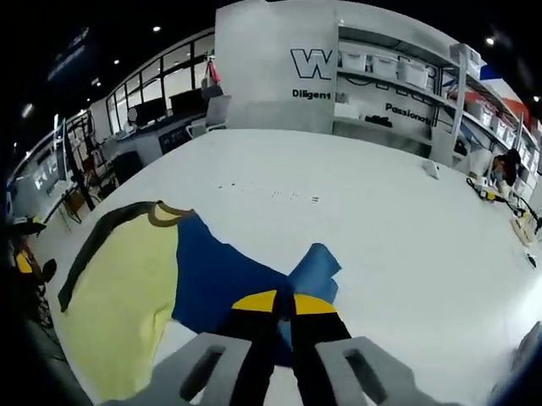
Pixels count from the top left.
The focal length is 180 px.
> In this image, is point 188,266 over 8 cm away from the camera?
yes
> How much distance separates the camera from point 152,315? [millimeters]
That's 101 mm.
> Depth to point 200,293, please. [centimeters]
Somewhere near 12.0 cm.
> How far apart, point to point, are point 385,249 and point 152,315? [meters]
They're about 0.222 m apart.
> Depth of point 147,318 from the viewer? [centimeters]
9.8 cm or so.
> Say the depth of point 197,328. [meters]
It's 0.101 m away.
